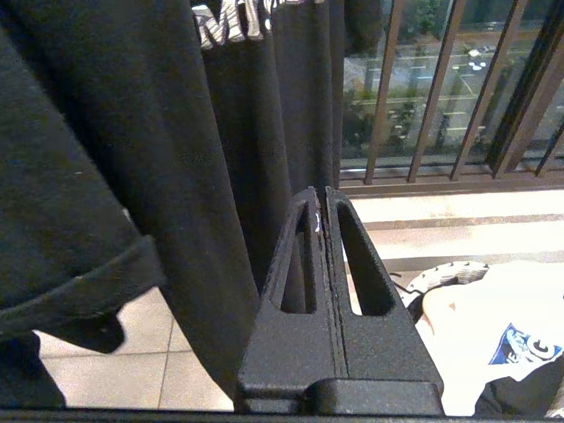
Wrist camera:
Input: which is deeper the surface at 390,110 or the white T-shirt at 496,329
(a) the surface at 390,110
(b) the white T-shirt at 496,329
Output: a
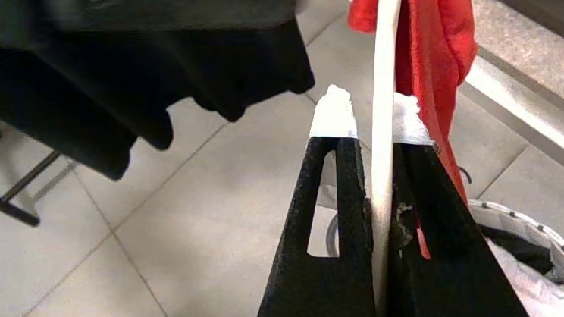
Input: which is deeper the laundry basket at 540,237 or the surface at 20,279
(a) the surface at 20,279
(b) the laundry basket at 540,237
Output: a
